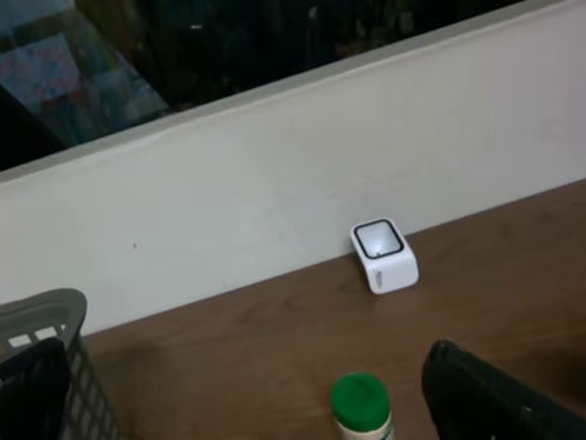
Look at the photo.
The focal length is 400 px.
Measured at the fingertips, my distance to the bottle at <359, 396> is 42 centimeters.
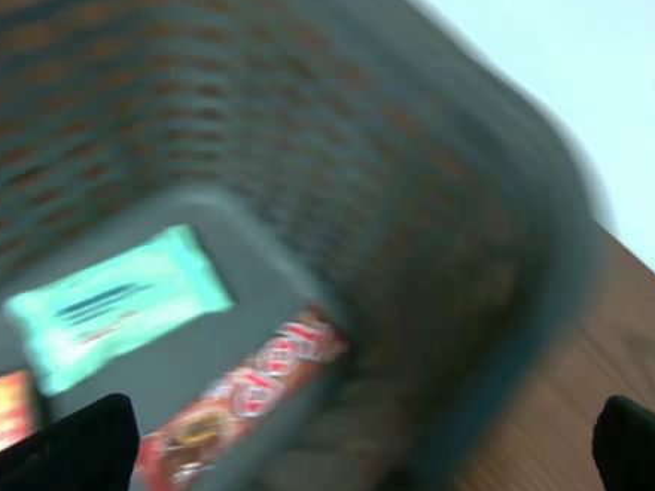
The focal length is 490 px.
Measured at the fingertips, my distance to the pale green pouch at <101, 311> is 31 centimeters.
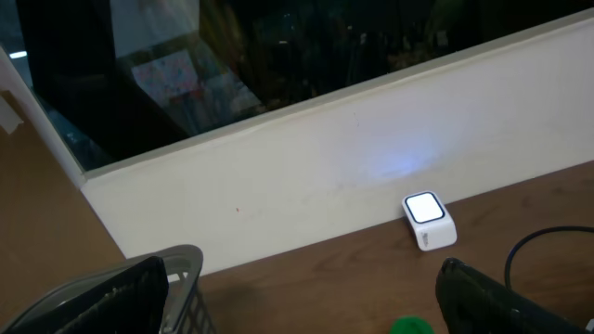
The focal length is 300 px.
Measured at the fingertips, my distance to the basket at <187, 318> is 36 centimeters.
